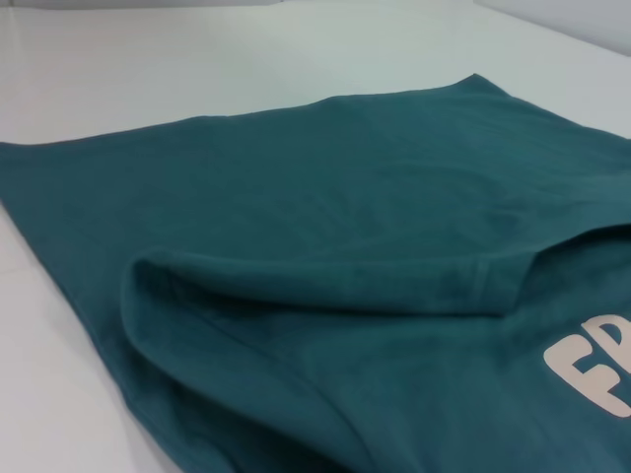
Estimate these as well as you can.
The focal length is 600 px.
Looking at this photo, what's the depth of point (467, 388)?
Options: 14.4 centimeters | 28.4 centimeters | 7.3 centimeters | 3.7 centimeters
28.4 centimeters
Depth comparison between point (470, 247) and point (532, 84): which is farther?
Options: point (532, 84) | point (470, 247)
point (532, 84)
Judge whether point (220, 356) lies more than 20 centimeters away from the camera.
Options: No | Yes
Yes
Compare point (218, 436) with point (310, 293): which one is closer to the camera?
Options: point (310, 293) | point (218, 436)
point (218, 436)
